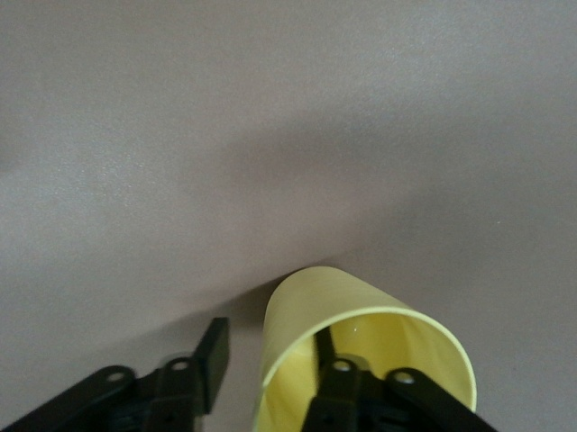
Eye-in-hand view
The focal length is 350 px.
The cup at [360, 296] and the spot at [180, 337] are 11.7 centimeters apart.
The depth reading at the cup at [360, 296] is 12.1 centimeters.
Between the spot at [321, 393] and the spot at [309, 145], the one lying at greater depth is the spot at [309, 145].
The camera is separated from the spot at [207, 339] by 13.9 centimeters.
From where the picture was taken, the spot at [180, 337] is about 19.2 centimeters away.
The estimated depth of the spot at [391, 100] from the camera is 18.8 centimeters.
